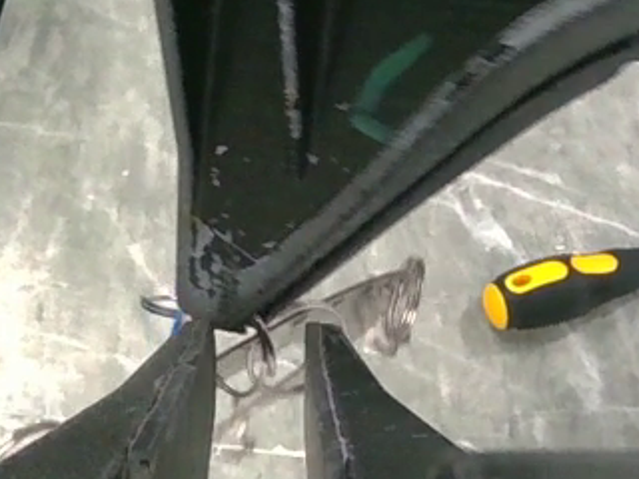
Q1. Is the distance from the camera to pixel x=224, y=100 smaller than the distance from the camera to pixel x=428, y=406? Answer in JSON.
A1. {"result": true}

Q2. Pixel x=336, y=266 or pixel x=58, y=316, which one's closer? Answer in JSON.
A2. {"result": "pixel x=336, y=266"}

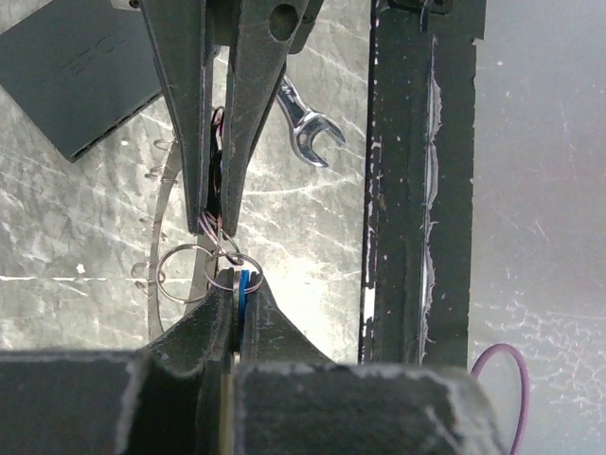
Q3. Is the distance from the camera to pixel x=533, y=80 smaller than the distance from the camera to pixel x=233, y=124? Answer in JSON.
A3. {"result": false}

Q4. Pixel x=590, y=254 or pixel x=197, y=313, which one's closer? Answer in JSON.
A4. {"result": "pixel x=197, y=313"}

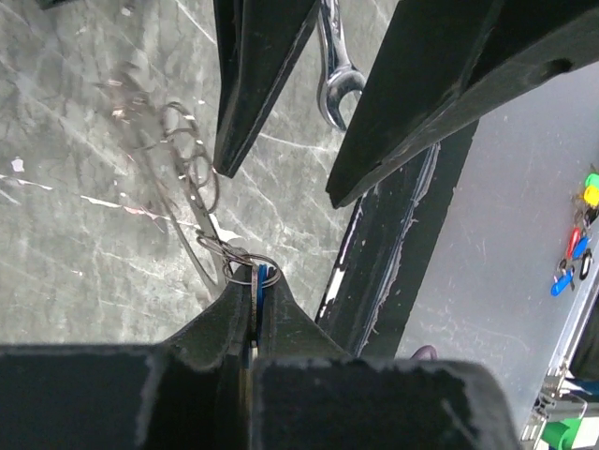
Q5. Is the distance from the camera to pixel x=541, y=425 smaller than the distance from the camera to pixel x=289, y=57? Answer in JSON.
A5. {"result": false}

Q6. Pixel x=556, y=130 or pixel x=137, y=293, which one's closer? Answer in JSON.
A6. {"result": "pixel x=137, y=293"}

